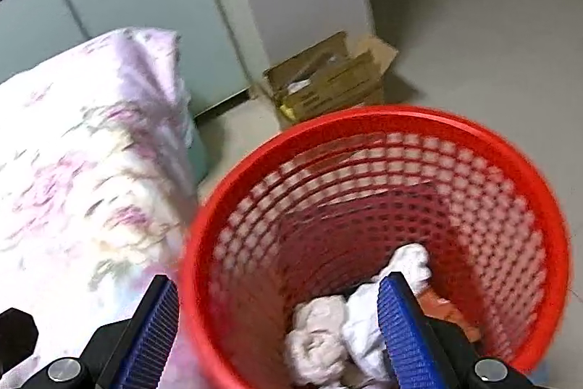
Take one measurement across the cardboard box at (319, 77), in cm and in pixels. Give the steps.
Real span: about 34.5 cm
Endpoints: (266, 91), (395, 59)
Span in pixels = sqrt((395 - 266)^2 + (91 - 59)^2) = 133 px
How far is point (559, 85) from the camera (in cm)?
114.9
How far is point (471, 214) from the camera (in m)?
0.283
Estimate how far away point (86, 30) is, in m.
1.100
